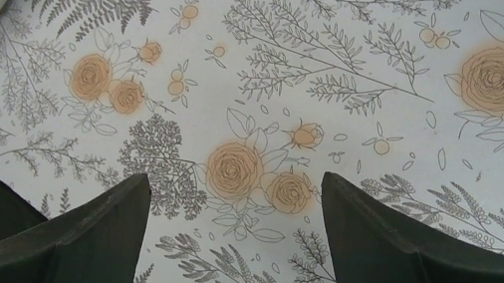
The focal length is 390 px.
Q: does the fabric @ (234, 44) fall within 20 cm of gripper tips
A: Yes
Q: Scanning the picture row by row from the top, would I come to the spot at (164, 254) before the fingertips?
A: No
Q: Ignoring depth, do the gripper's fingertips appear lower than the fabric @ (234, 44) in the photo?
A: Yes
